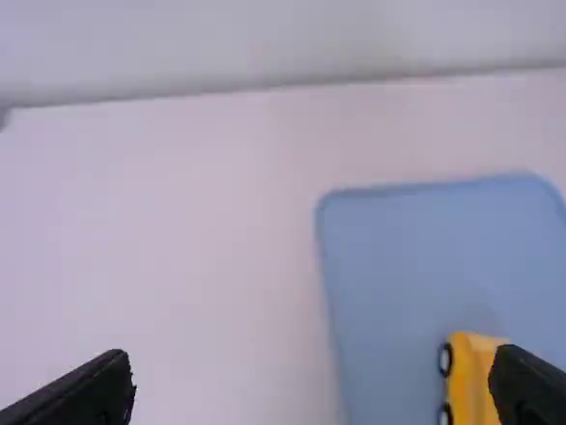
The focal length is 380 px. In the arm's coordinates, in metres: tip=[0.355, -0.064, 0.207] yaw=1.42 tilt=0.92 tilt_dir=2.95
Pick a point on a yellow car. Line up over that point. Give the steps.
Yellow car: pixel (468, 423)
Spot straight below the gripper: (298, 406)
Error right in the picture ≈ 0.124 m
Error up in the picture ≈ -0.015 m
Picture right, in the arm's axes = (cos(yaw), sin(yaw)) = (cos(1.42), sin(1.42)) = (0.150, 0.989)
Picture up, in the arm's axes = (-sin(yaw), cos(yaw)) = (-0.989, 0.150)
Move = error right × picture right + error up × picture up = 0.124 × (0.150, 0.989) + (-0.015) × (-0.989, 0.150) = (0.033, 0.120) m
Goal = tip + move = (0.355, -0.064) + (0.033, 0.120) = (0.388, 0.056) m
Distance to move = √(0.033² + 0.120²) = 0.124 m
Lined up to begin with (within 0.02 m)? 0.124 ≥ 0.02, so no
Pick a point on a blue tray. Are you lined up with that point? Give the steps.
Blue tray: pixel (426, 262)
Spot straight below the gripper: (298, 406)
Error right in the picture ≈ 0.125 m
Error up in the picture ≈ 0.128 m
Picture right, in the arm's axes = (cos(yaw), sin(yaw)) = (cos(1.42), sin(1.42)) = (0.150, 0.989)
Picture up, in the arm's axes = (-sin(yaw), cos(yaw)) = (-0.989, 0.150)
Move = error right × picture right + error up × picture up = 0.125 × (0.150, 0.989) + 0.128 × (-0.989, 0.150) = (-0.108, 0.143) m
Goal = tip + move = (0.355, -0.064) + (-0.108, 0.143) = (0.247, 0.079) m
Distance to move = √((-0.108)² + 0.143²) = 0.179 m
Lined up (within 0.02 m)? 0.179 ≥ 0.02, so no
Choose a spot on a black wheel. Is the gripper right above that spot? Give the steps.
Black wheel: pixel (445, 354)
Spot straight below the gripper: (298, 406)
Error right in the picture ≈ 0.125 m
Error up in the picture ≈ 0.038 m
Picture right, in the arm's axes = (cos(yaw), sin(yaw)) = (cos(1.42), sin(1.42)) = (0.150, 0.989)
Picture up, in the arm's axes = (-sin(yaw), cos(yaw)) = (-0.989, 0.150)
Move = error right × picture right + error up × picture up = 0.125 × (0.150, 0.989) + 0.038 × (-0.989, 0.150) = (-0.019, 0.129) m
Goal = tip + move = (0.355, -0.064) + (-0.019, 0.129) = (0.336, 0.065) m
Distance to move = √((-0.019)² + 0.129²) = 0.130 m
Lined up (within 0.02 m)? 0.130 ≥ 0.02, so no
